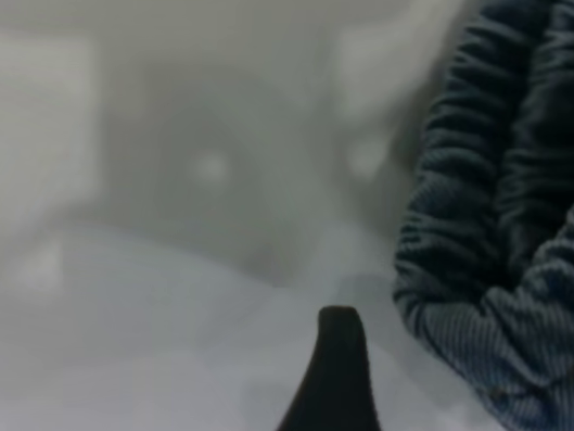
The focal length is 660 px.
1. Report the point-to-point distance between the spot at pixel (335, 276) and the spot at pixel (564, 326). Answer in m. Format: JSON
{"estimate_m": 0.045}
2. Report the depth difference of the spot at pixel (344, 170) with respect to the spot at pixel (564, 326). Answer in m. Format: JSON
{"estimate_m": 0.020}
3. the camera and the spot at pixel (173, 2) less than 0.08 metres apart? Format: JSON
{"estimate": false}
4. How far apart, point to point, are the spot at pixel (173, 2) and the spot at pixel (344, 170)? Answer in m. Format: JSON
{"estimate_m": 0.047}
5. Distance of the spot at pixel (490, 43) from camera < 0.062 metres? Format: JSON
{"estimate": false}
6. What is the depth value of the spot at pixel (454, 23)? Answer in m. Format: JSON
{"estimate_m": 0.140}
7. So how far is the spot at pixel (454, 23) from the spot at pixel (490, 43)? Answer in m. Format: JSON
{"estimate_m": 0.009}
